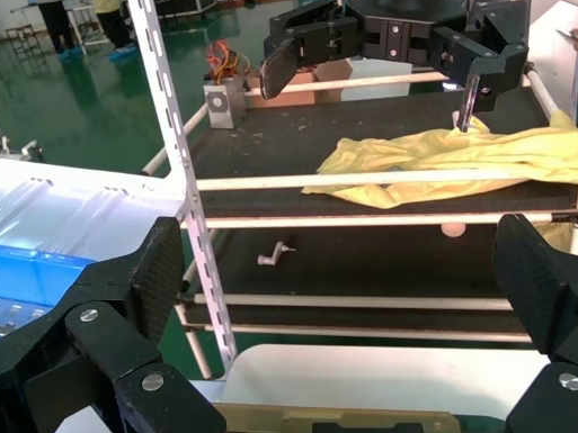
For this image, determine the depth of the spot at pixel (133, 119). I need it in meters.

~3.99 m

For this image, determine the depth of the spot at pixel (58, 20). I need it in meters.

~5.48 m

For this image, determine the depth of the spot at pixel (8, 123). I need it in meters.

~3.97 m

For this image, determine the depth of the spot at pixel (483, 379). I need it in meters.

~0.69 m

